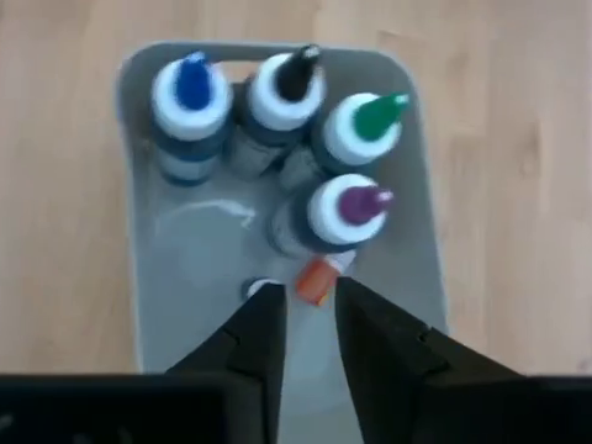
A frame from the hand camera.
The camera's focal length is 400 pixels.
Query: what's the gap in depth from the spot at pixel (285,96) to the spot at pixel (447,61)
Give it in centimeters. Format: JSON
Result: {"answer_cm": 15.5}
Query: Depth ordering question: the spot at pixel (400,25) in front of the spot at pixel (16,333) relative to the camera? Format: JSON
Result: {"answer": false}
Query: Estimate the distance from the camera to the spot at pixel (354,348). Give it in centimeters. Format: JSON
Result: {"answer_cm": 8.8}
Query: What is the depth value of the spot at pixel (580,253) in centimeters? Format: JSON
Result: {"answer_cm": 32.0}
